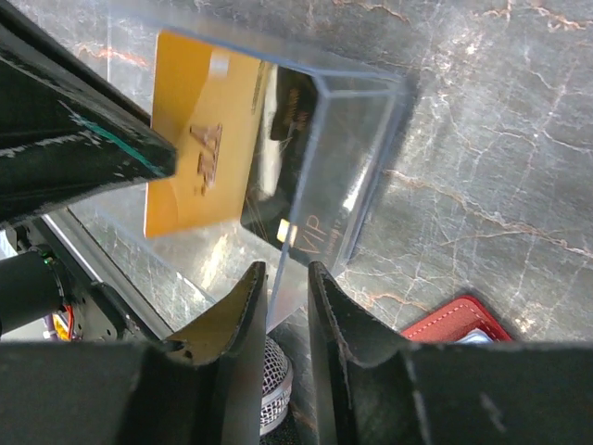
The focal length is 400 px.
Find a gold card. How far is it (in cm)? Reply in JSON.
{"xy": [210, 79], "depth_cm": 16.5}
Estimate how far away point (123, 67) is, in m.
0.249
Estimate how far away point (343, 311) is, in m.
0.095
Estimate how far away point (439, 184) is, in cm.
15.4
